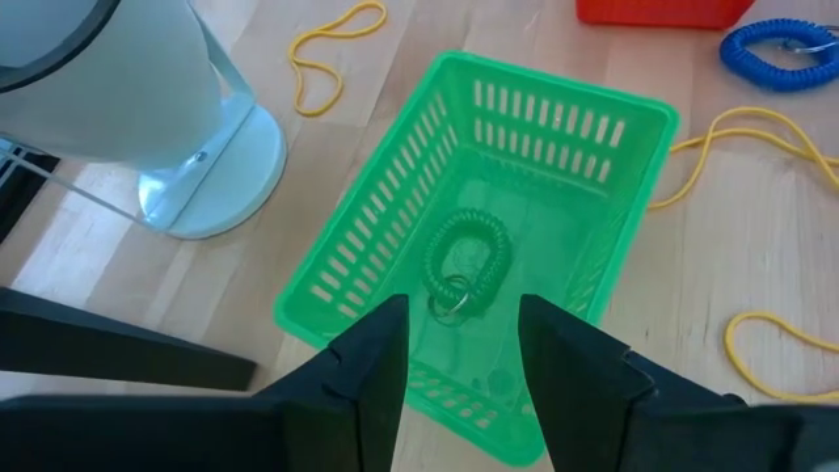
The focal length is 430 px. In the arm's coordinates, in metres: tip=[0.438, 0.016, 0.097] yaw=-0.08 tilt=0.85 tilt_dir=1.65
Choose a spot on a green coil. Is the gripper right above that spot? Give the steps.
Green coil: pixel (462, 296)
Going straight down, the gripper lands at: (485, 380)
Offset right in the picture ≈ -0.008 m
Offset up in the picture ≈ 0.038 m
Picture right, in the arm's axes = (cos(yaw), sin(yaw)) = (cos(-0.08), sin(-0.08)) = (0.997, -0.080)
Picture up, in the arm's axes = (-sin(yaw), cos(yaw)) = (0.080, 0.997)
Move = offset right × picture right + offset up × picture up = -0.008 × (0.997, -0.080) + 0.038 × (0.080, 0.997) = (-0.005, 0.039) m
Target = tip + move = (0.438, 0.016) + (-0.005, 0.039) = (0.433, 0.055) m
Distance to move = √((-0.005)² + 0.039²) = 0.039 m
Lined up (within 0.02 m)? 0.039 ≥ 0.02, so no
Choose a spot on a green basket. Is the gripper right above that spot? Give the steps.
Green basket: pixel (528, 146)
Going straight down, the gripper lands at: (485, 380)
Offset right in the picture ≈ 0.033 m
Offset up in the picture ≈ 0.115 m
Picture right, in the arm's axes = (cos(yaw), sin(yaw)) = (cos(-0.08), sin(-0.08)) = (0.997, -0.080)
Picture up, in the arm's axes = (-sin(yaw), cos(yaw)) = (0.080, 0.997)
Move = offset right × picture right + offset up × picture up = 0.033 × (0.997, -0.080) + 0.115 × (0.080, 0.997) = (0.042, 0.112) m
Target = tip + move = (0.438, 0.016) + (0.042, 0.112) = (0.480, 0.128) m
Distance to move = √(0.042² + 0.112²) = 0.120 m
Lined up (within 0.02 m)? 0.120 ≥ 0.02, so no
